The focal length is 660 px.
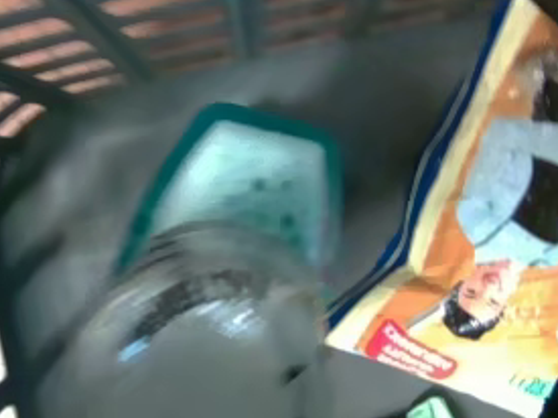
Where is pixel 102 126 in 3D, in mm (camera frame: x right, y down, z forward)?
(-65, -30, 235)

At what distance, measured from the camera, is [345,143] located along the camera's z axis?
0.794 ft

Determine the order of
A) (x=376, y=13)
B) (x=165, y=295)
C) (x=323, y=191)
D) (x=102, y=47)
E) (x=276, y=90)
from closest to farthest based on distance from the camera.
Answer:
(x=165, y=295) → (x=323, y=191) → (x=102, y=47) → (x=376, y=13) → (x=276, y=90)

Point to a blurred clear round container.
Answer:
(197, 370)

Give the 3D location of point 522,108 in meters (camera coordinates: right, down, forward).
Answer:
(0.072, -0.030, 0.203)

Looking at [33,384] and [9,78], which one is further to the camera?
[33,384]

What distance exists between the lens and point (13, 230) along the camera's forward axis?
235 mm

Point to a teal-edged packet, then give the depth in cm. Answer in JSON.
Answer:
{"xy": [246, 187], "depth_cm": 11.0}

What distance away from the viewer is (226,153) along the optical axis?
111mm

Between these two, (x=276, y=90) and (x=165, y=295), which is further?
(x=276, y=90)

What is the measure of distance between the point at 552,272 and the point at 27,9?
0.163 meters

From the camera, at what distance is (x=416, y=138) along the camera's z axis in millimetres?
241

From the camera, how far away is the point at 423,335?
218mm

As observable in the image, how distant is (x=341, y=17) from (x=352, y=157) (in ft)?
0.189

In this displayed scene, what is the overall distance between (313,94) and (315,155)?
0.420ft

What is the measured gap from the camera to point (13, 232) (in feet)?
0.771

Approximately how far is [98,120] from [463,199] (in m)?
0.128

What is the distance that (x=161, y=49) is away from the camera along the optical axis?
0.189 meters

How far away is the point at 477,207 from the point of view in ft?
0.681
